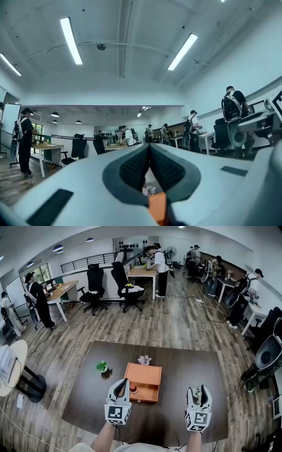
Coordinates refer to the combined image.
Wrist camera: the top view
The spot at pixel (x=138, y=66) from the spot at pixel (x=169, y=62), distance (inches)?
45.6 in

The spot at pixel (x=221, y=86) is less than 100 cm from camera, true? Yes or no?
No

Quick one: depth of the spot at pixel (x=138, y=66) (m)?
2.761 m

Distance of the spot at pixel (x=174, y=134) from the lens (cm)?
458.4 cm

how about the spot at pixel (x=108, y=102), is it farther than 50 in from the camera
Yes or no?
Yes

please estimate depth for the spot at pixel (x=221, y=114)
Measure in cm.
199.7 cm

